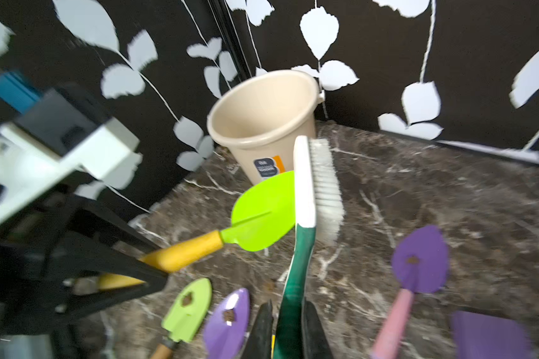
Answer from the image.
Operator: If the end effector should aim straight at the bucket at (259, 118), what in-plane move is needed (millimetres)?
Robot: Go 62 mm left and 8 mm up.
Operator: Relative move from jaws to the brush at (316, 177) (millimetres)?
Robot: 20 mm right, 32 mm up and 66 mm forward from the fingertips.
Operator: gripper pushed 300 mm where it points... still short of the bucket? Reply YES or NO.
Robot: YES
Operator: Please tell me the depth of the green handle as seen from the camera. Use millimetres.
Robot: It's about 80 mm away.
